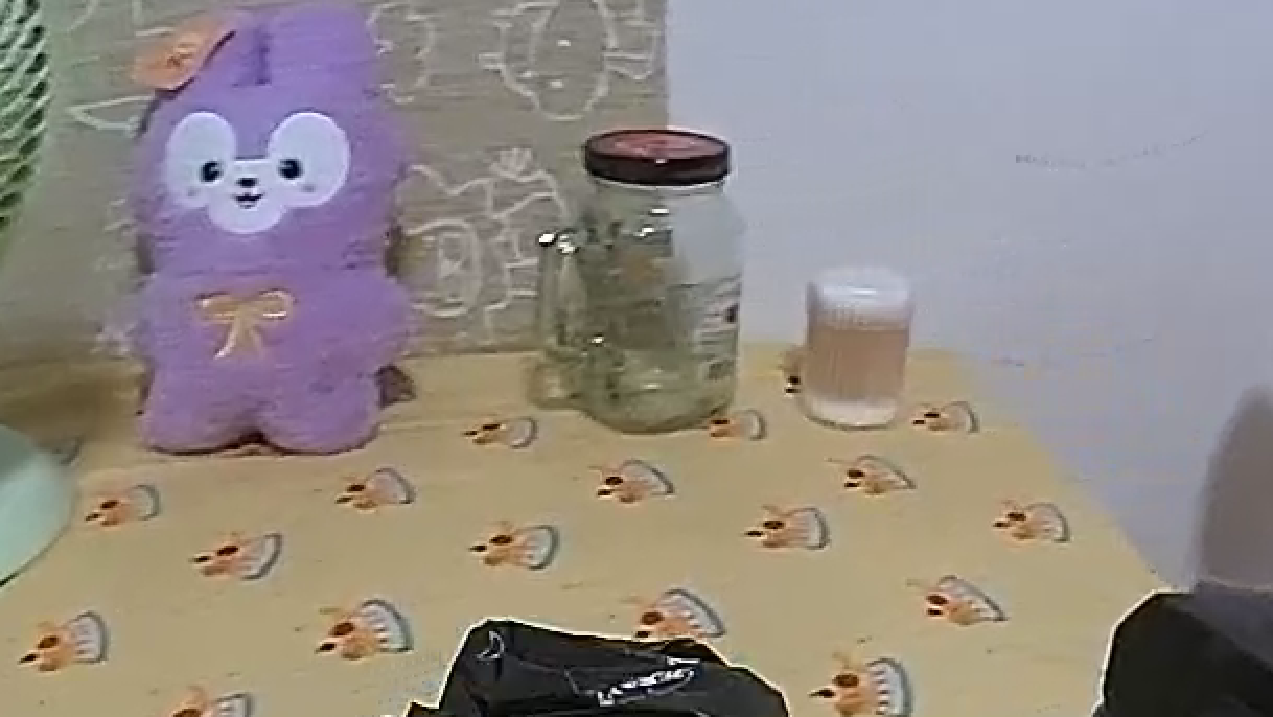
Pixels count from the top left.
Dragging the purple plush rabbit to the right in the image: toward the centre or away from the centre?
toward the centre
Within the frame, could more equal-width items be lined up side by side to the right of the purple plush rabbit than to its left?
yes
